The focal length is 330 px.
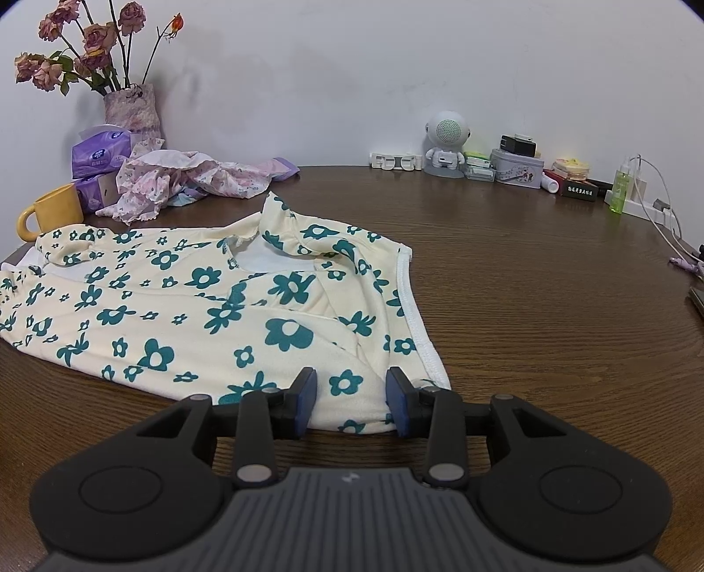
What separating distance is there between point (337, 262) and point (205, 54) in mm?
651

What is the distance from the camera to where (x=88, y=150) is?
0.43 meters

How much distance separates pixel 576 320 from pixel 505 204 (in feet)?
0.99

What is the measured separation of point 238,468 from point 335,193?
0.46 meters

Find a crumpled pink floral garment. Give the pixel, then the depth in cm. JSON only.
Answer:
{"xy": [193, 175], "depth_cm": 45.6}

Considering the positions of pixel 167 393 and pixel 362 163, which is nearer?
pixel 167 393

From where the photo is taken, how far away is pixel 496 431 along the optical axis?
7.5cm

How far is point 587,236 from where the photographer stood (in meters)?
0.38

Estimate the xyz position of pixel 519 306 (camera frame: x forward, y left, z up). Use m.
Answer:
(0.241, -0.134, -0.007)

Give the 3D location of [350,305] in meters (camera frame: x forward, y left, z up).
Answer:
(0.226, 0.001, -0.005)

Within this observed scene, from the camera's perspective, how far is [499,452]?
0.228 feet

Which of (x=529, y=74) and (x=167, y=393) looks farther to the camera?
(x=529, y=74)

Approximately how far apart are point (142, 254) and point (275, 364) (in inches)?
9.64

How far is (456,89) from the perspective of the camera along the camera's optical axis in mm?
562

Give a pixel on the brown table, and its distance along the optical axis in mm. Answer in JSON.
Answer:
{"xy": [550, 285], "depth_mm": 268}

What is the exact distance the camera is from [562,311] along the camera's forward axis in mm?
234

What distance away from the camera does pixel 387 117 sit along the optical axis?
610mm

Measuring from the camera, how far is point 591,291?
0.26 metres

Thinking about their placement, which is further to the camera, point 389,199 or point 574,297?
point 389,199
